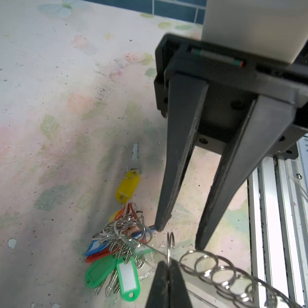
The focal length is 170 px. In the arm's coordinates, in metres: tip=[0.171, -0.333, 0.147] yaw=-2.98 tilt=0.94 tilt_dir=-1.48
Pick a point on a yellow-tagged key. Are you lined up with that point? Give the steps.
Yellow-tagged key: pixel (128, 184)
Spot straight below the gripper: (155, 265)
Error right in the image ≈ -0.042 m
Error up in the image ≈ 0.098 m
Image right, in the arm's axes = (cos(yaw), sin(yaw)) = (cos(-2.98), sin(-2.98)) = (-0.987, -0.161)
Image up, in the arm's axes = (-sin(yaw), cos(yaw)) = (0.161, -0.987)
Move = error right × image right + error up × image up = -0.042 × (-0.987, -0.161) + 0.098 × (0.161, -0.987) = (0.057, -0.090) m
Target = tip + move = (0.171, -0.333) + (0.057, -0.090) = (0.228, -0.423) m
Length of the move = √(0.057² + (-0.090)²) = 0.107 m
Lined up (within 0.02 m)? 0.107 ≥ 0.02, so no
